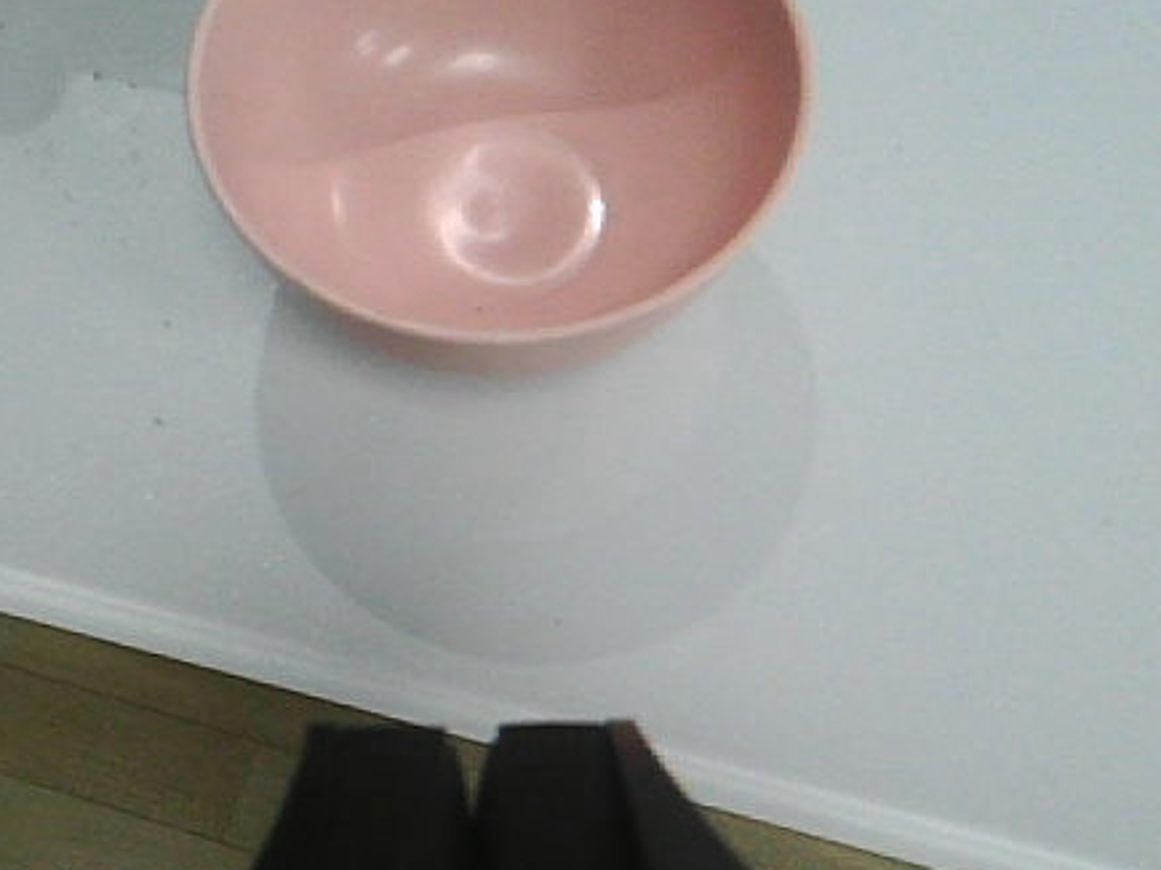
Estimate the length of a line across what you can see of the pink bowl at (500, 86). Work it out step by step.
Actual size ≈ 13.0 cm
Edge pixels: (190, 112), (802, 112)
Apparent size = 802 - 190 = 612 px
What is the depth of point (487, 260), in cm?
33.6
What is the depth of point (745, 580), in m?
0.299
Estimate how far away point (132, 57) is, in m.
0.363
